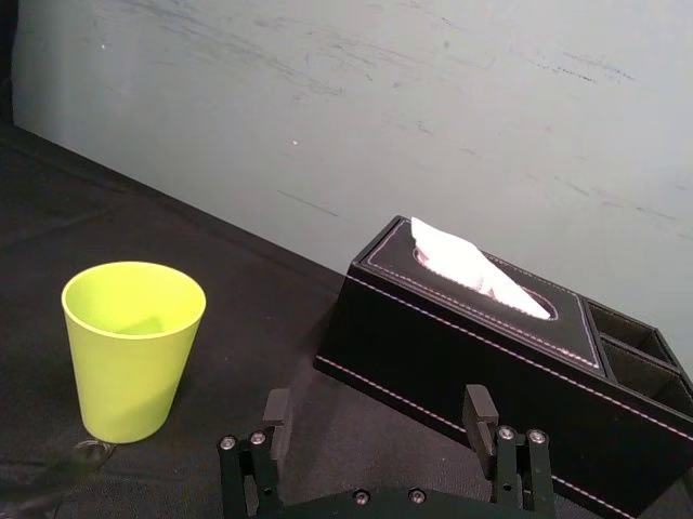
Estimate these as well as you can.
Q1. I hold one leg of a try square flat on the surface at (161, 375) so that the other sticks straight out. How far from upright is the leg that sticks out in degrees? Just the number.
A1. 84

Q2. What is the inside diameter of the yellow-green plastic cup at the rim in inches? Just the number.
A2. 2.3

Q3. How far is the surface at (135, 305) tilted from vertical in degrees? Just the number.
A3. 6

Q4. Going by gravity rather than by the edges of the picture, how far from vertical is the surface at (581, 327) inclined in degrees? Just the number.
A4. 89

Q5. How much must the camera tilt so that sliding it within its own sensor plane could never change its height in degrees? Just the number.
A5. 63

